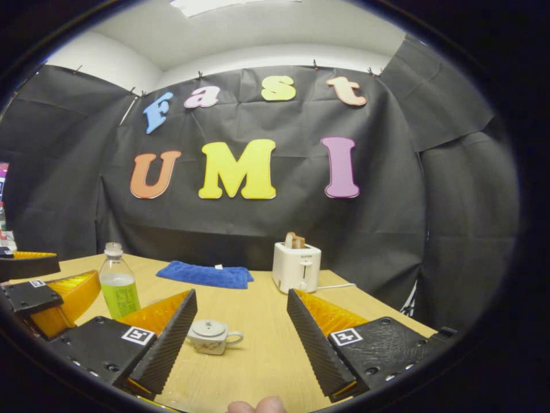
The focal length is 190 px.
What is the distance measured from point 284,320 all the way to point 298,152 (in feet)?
2.39

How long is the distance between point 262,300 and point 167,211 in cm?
67.1

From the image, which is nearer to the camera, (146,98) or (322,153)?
(322,153)

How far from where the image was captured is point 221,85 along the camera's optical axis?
97.6cm

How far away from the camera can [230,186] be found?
0.82 meters

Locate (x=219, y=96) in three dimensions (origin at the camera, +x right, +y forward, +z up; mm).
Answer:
(-301, 955, 794)

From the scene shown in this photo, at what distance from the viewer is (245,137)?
2.827ft

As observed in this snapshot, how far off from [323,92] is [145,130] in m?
1.16

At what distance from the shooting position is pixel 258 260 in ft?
2.60

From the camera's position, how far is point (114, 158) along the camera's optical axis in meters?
0.93

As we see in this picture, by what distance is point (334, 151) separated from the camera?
2.555 feet

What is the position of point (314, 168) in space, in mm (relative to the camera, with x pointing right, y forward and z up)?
(171, 785, 186)

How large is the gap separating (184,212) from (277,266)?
0.52m

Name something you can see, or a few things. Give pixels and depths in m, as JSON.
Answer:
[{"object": "small white lidded teapot", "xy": [212, 335], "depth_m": 0.194}]

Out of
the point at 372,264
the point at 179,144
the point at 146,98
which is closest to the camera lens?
the point at 372,264

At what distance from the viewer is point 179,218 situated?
2.680 feet

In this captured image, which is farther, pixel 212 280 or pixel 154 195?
pixel 154 195

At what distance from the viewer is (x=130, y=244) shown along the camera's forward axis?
826 mm
